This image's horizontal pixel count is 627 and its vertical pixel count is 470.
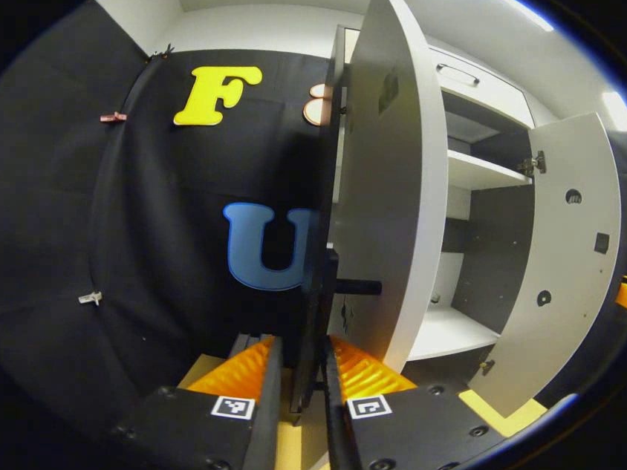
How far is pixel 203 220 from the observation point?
0.672 meters

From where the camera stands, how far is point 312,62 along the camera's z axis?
0.688 meters

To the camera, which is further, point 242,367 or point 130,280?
point 130,280

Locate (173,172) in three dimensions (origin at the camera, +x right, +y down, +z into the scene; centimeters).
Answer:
(-44.0, -22.2, 63.3)

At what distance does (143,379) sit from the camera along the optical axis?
0.643 metres

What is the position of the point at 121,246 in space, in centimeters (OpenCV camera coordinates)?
(-63.1, 5.2, 59.8)

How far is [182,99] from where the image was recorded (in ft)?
1.976

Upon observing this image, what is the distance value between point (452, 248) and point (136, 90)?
1.276 metres

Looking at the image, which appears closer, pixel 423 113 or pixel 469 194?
pixel 423 113

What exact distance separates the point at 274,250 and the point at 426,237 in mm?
647

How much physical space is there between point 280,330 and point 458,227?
70.4cm

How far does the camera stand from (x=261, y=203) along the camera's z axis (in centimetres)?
69.6

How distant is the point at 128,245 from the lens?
61.1 centimetres

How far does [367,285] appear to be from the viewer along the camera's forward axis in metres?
0.128

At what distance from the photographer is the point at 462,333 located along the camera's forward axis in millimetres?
480

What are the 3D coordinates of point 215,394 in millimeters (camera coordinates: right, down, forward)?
(-37, 72, 67)

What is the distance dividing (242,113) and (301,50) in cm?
44.1

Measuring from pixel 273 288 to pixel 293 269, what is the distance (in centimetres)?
9.7

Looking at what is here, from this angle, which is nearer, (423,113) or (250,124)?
(423,113)

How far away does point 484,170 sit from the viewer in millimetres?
395

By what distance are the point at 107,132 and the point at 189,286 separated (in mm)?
663
